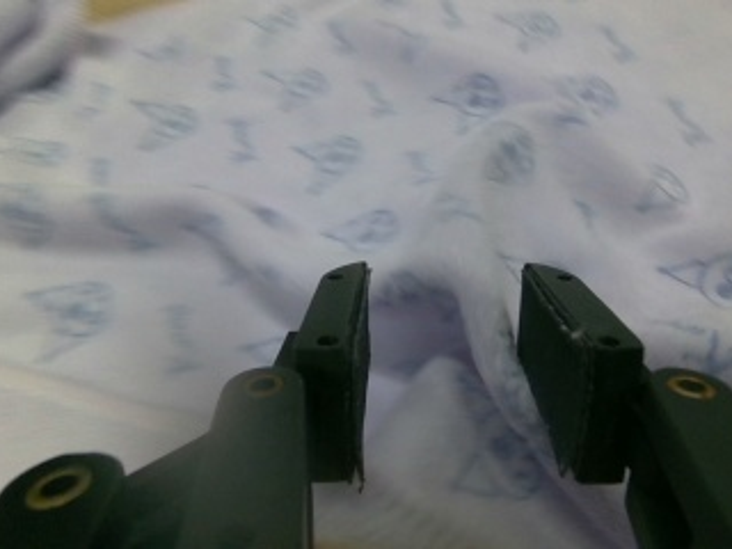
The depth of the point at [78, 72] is 27.3 cm.
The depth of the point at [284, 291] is 17.9 cm.
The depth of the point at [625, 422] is 7.5 cm.
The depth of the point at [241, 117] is 24.5 cm.
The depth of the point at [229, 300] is 18.4 cm.
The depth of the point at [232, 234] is 19.5 cm.
